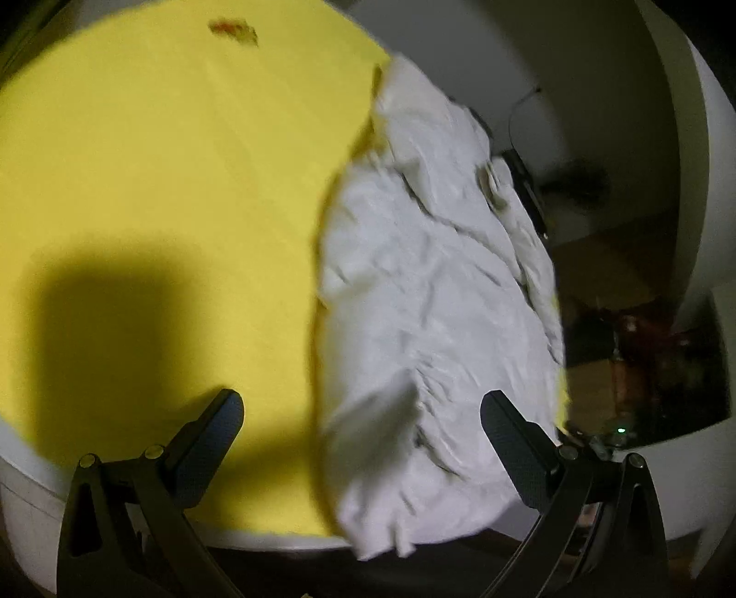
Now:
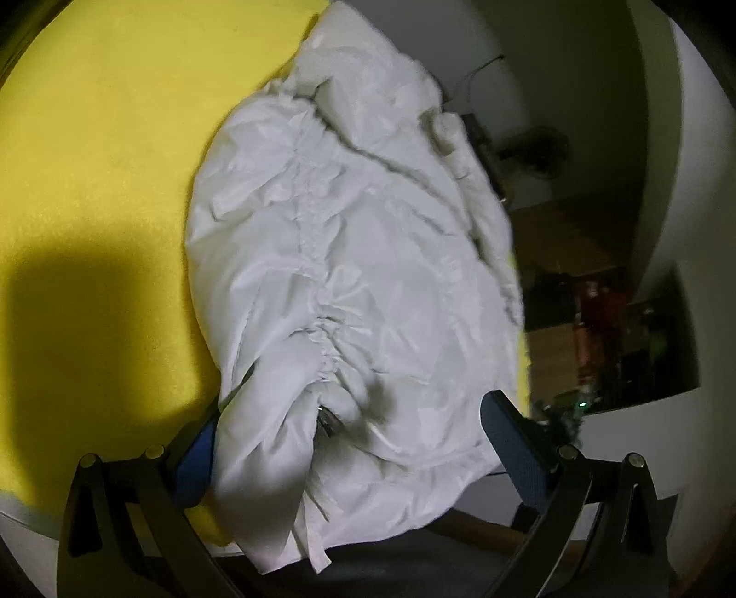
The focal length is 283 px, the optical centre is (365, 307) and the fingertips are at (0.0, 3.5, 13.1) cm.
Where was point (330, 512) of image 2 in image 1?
[416, 508]
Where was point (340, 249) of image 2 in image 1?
[429, 308]
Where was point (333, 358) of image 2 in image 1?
[424, 391]
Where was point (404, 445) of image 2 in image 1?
[466, 461]
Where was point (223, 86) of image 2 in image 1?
[324, 151]
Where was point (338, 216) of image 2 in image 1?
[427, 280]
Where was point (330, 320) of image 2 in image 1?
[424, 364]
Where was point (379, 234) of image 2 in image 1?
[454, 291]
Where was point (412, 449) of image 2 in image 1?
[472, 465]
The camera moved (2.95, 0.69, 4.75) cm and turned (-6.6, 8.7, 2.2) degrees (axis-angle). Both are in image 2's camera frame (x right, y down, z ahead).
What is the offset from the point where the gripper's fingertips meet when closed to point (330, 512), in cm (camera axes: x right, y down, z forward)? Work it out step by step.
Same point in image 1: (416, 508)
Lens distortion: too large to triangulate
Depth ≈ 11.5 cm
Right of the camera ≈ -1.7 cm
Down from the camera ≈ 10.3 cm
From the fingertips = (right, down, depth) − fingertips = (-1.7, 10.3, 11.5) − (0.0, 3.5, 13.1) = (-1.7, 6.8, -1.6) cm
Between the fingers? no
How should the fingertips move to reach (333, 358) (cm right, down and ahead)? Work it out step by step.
Same point in image 1: (424, 391)
Lens distortion: too large to triangulate
Depth ≈ 13.5 cm
Right of the camera = (x − centre x) × depth / focal length = (333 − 365) × 13.5 / 283 = -1.5 cm
Down from the camera = (y − centre y) × depth / focal length = (358 − 307) × 13.5 / 283 = 2.4 cm
From the fingertips = (right, down, depth) − fingertips = (-1.5, 2.4, 13.5) − (0.0, 3.5, 13.1) = (-1.5, -1.1, 0.4) cm
Between the fingers? maybe
